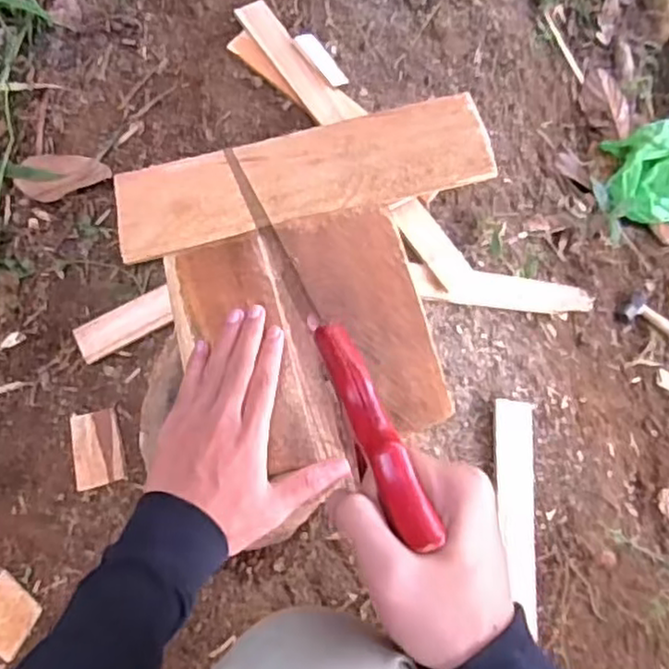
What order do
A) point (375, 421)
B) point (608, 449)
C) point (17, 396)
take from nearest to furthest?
1. point (375, 421)
2. point (17, 396)
3. point (608, 449)

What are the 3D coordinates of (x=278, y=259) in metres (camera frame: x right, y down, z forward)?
(-0.045, -0.061, 0.549)

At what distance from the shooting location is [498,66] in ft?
2.780

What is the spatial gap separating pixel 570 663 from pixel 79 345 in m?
0.580

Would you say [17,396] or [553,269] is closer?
[17,396]

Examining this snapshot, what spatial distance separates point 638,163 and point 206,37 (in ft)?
1.935

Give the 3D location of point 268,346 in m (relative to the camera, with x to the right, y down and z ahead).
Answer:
(-0.050, 0.008, 0.521)

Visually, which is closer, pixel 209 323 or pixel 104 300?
pixel 209 323

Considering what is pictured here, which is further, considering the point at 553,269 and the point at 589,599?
the point at 553,269

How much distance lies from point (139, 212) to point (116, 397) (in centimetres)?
19.5

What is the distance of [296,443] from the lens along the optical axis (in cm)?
51.9

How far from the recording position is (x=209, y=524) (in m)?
0.468

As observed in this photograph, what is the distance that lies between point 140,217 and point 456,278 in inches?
13.40

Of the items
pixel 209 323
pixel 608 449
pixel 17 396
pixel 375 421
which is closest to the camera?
pixel 375 421

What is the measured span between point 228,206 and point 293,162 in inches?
3.30

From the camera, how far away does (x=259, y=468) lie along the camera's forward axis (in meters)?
0.489

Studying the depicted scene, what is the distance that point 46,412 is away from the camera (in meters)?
0.700

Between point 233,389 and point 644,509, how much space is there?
0.540 metres

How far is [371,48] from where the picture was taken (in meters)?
0.796

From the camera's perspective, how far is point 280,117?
76.4 centimetres

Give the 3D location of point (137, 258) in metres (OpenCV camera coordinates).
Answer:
(-0.207, -0.081, 0.713)

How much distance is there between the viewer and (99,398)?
0.690 m

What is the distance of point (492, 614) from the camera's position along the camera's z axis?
12.48 inches
